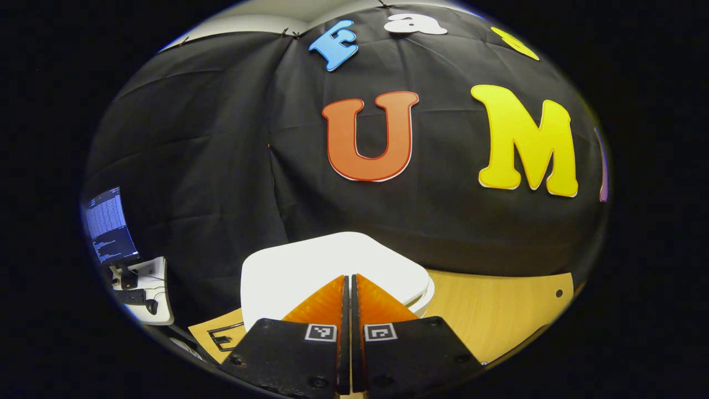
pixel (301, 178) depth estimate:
61.1 cm.
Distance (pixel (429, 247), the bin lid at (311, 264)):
38.1 cm.
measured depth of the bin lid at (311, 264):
19.2 cm.
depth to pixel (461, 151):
33.9 cm.
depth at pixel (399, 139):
41.5 cm.
